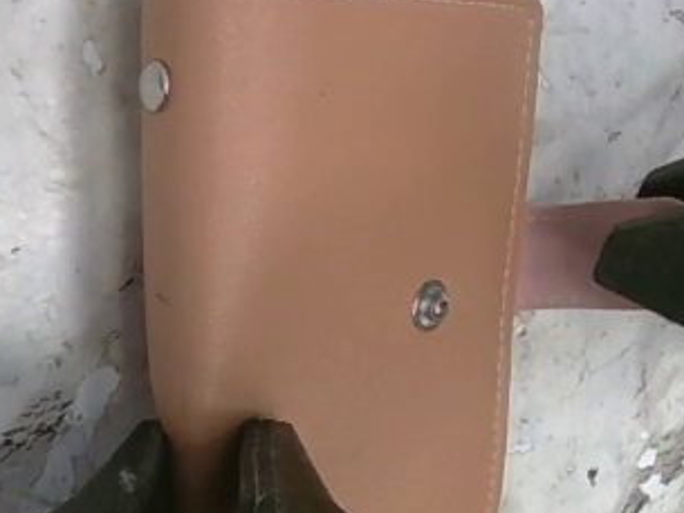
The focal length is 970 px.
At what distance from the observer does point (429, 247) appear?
161 millimetres

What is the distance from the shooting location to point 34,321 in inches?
5.36

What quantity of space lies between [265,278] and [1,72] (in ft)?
0.15

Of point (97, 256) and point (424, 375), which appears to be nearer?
point (97, 256)

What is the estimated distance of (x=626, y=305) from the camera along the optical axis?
194 millimetres

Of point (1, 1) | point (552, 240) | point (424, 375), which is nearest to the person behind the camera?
point (1, 1)

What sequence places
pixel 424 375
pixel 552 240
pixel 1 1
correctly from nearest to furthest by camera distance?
1. pixel 1 1
2. pixel 424 375
3. pixel 552 240

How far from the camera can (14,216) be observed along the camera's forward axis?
0.432 feet

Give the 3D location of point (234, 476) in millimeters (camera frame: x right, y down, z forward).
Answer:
(-16, 32, 141)

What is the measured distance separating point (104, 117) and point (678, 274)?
100 mm

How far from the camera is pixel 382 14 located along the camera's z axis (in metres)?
0.14

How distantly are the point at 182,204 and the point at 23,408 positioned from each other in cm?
3.9

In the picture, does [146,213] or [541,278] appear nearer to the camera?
[146,213]

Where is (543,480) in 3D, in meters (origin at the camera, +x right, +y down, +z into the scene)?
(0.047, 0.053, 0.231)

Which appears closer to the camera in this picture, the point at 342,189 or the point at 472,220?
the point at 342,189

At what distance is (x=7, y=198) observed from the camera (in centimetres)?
13.1

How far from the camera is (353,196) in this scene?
146mm

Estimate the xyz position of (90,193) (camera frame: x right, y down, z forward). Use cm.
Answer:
(-3.7, -0.9, 14.0)

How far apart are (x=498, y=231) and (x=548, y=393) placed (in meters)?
0.07

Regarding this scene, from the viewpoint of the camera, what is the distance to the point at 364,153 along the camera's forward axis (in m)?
0.15

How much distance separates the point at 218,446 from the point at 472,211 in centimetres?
6.0

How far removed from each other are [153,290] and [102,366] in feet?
0.06

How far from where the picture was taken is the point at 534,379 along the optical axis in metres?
0.22
